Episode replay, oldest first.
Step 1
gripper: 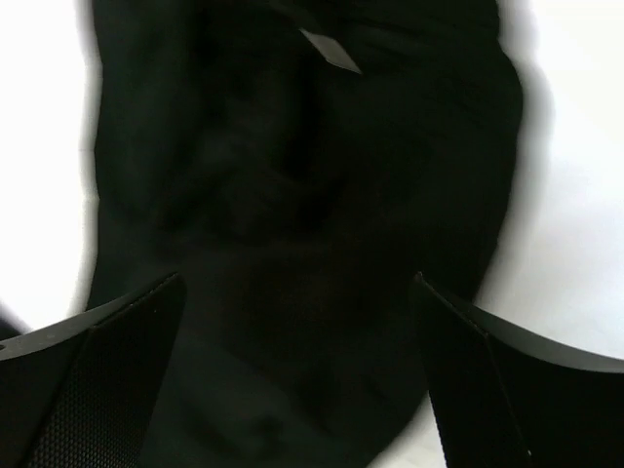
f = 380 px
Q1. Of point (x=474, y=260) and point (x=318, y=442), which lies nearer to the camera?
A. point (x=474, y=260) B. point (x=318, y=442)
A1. A

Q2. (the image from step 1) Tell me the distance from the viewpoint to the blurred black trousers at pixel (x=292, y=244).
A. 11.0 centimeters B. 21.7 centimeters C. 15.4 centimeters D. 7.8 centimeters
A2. B

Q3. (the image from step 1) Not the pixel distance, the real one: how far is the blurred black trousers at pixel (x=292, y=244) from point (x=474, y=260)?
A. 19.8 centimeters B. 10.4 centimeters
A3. B

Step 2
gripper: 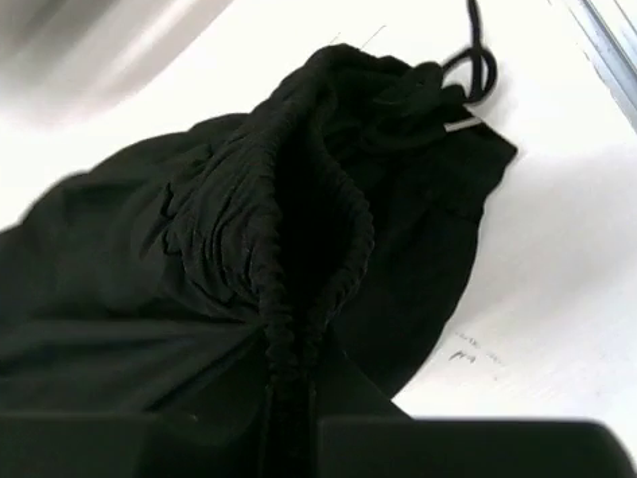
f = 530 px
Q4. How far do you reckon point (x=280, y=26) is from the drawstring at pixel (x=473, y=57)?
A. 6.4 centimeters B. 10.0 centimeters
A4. B

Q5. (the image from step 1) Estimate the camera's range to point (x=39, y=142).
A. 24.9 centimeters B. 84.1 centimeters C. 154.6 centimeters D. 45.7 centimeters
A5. A

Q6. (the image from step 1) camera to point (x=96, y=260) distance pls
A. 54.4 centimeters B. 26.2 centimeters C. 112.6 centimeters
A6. B

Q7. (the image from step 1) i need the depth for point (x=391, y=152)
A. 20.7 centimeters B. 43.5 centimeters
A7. A

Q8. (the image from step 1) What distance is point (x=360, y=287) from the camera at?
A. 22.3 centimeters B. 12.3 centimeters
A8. A

